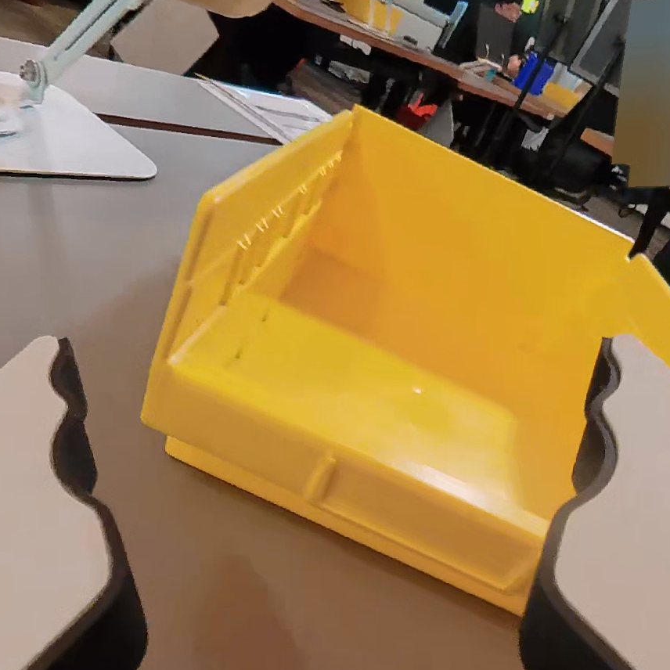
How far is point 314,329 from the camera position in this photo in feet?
1.204

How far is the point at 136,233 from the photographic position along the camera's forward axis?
15.11 inches

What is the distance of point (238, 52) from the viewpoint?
2.660m

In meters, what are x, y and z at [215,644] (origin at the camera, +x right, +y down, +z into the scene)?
(-0.035, 0.093, 0.182)

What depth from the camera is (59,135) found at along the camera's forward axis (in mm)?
449

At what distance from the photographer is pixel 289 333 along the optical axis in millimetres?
352

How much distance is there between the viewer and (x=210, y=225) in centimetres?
19.6

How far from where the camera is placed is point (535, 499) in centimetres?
31.0

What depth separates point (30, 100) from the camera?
467 millimetres

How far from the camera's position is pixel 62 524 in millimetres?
79
